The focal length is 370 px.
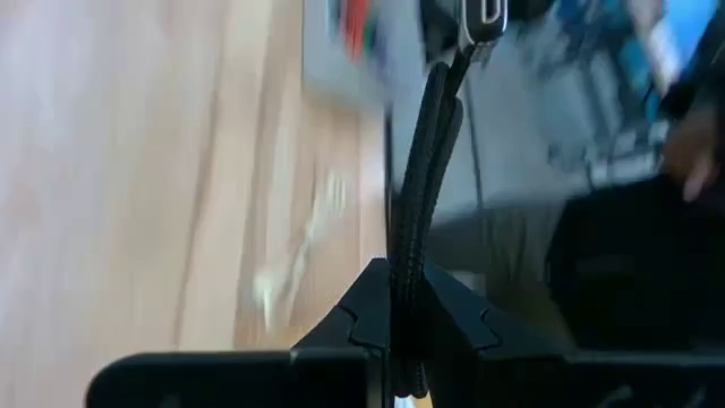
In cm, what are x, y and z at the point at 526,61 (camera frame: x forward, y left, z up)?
(402.7, -177.7, 161.6)

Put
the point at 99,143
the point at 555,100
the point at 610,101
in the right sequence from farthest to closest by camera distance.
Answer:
the point at 555,100 → the point at 610,101 → the point at 99,143

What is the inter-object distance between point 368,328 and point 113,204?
27.9cm

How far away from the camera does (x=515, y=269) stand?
2.559ft

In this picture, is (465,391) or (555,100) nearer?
(465,391)

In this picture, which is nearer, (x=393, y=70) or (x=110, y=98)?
(x=110, y=98)

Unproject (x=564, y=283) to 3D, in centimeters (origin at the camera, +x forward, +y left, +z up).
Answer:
(68.9, -37.7, -14.3)

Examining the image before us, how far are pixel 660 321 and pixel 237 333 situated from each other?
610mm

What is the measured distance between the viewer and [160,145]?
1.002ft

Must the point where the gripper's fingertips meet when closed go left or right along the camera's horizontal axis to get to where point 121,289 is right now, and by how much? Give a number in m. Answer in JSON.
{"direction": "left", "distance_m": 0.185}

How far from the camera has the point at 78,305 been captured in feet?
0.79

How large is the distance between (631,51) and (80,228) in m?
4.26

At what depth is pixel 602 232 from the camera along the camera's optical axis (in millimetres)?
658

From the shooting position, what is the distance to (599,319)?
625 millimetres

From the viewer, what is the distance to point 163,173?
30.1 cm

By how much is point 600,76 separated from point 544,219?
3.57m

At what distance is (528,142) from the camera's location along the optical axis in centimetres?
335.2

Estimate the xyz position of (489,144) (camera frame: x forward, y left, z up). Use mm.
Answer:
(2782, -946, 482)

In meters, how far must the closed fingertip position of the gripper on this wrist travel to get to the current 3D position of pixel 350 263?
0.31

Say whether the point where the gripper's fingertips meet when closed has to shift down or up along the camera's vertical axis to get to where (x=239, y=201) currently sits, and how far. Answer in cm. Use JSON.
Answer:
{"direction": "up", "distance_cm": 2.5}

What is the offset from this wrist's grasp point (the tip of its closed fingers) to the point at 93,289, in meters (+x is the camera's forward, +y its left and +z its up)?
(0.140, 0.197, -0.037)

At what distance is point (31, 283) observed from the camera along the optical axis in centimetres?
22.9

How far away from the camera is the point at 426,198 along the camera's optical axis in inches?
3.64

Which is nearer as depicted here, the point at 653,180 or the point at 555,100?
the point at 653,180

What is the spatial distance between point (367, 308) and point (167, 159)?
293mm

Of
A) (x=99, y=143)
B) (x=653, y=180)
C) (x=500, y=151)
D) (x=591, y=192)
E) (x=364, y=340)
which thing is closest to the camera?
(x=364, y=340)

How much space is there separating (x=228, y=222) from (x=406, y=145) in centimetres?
30.7
